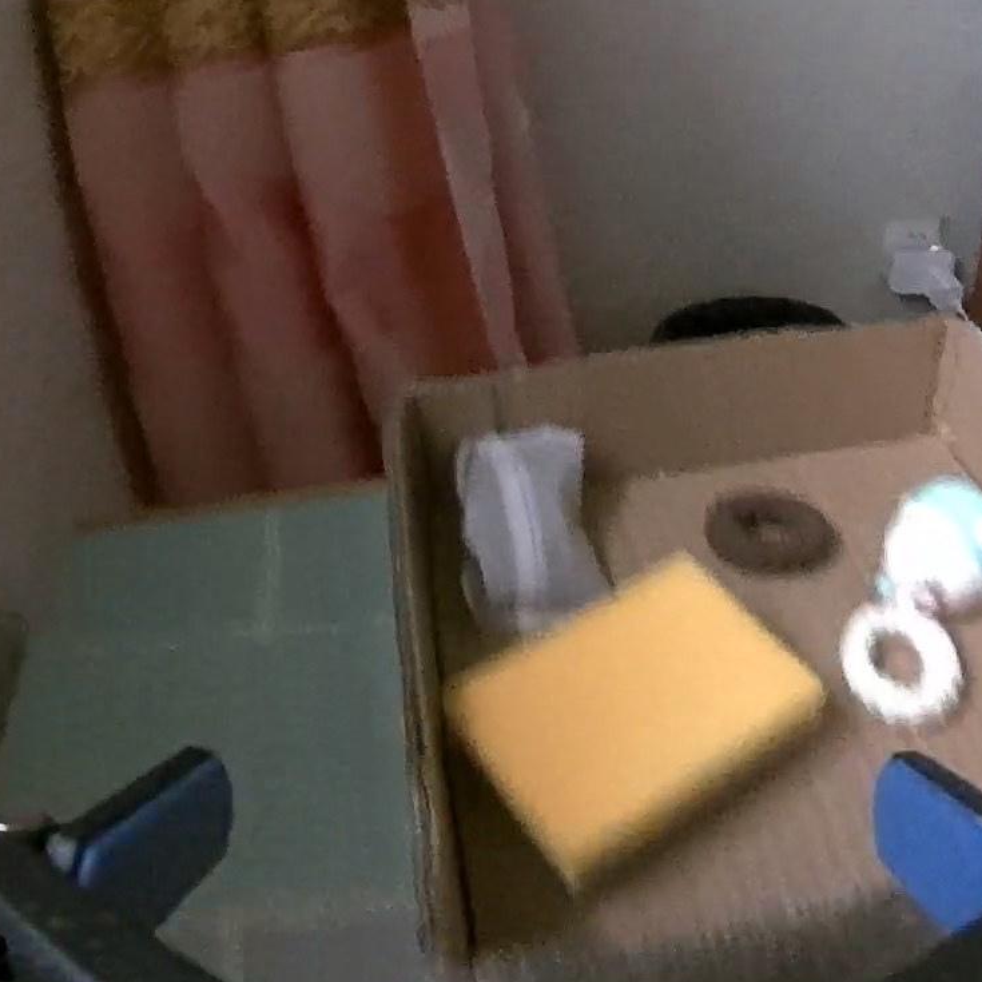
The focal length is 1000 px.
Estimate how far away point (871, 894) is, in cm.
21.3
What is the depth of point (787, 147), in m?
1.091
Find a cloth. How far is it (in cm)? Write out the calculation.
Pixel: (516, 523)
Edge pixels: (462, 541), (581, 521)
Size in pixels = √((581 − 462)² + (541 − 521)²) = 121 px
True size ≈ 4.6 cm
Depth = focal length × true size / size in pixels = 1000 × 4.6 / 121 = 38.0 cm
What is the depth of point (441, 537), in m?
0.411
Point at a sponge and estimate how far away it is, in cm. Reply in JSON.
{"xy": [629, 712], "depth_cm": 29.3}
